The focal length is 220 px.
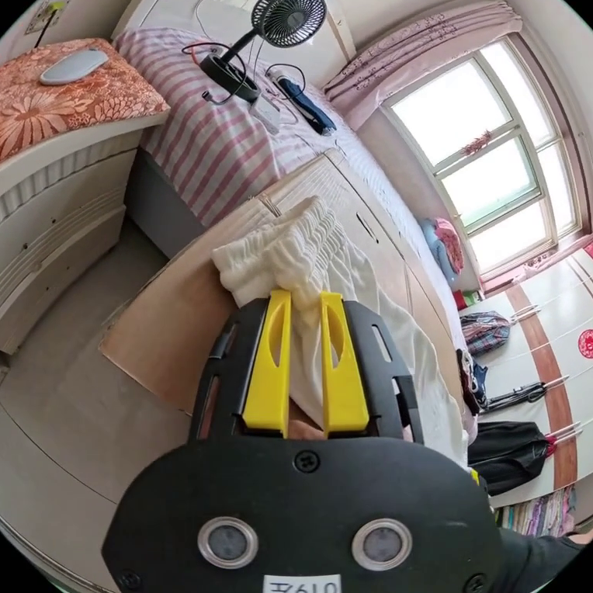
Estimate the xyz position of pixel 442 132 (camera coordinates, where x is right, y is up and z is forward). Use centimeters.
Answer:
(203.5, 227.2, 210.1)

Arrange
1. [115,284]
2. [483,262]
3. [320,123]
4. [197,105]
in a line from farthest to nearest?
[483,262] → [320,123] → [115,284] → [197,105]

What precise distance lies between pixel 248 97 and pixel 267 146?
9.10 inches

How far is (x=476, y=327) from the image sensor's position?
245.6cm

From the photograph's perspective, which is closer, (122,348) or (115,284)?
(122,348)

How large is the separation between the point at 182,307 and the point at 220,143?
42.3cm

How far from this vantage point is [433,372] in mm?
625

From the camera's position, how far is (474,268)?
2.96m

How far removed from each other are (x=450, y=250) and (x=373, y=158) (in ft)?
4.90

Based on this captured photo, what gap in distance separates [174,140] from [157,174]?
0.531ft

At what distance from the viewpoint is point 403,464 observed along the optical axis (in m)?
0.04

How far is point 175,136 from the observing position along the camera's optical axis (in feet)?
1.33

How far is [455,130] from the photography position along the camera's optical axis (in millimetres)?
2005

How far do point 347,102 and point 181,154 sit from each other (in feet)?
8.49

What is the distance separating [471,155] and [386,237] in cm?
303.4

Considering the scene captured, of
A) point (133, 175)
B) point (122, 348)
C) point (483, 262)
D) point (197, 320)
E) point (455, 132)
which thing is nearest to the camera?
point (122, 348)

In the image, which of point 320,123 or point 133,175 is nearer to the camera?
point 133,175

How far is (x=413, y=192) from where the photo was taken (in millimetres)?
2563

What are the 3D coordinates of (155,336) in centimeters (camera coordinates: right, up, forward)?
(-12.4, -3.6, 16.9)

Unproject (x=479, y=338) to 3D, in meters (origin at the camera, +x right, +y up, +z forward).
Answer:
(2.527, -0.600, 2.371)

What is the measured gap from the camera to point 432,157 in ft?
7.85

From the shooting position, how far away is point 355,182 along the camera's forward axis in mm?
877

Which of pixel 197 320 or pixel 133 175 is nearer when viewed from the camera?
pixel 197 320
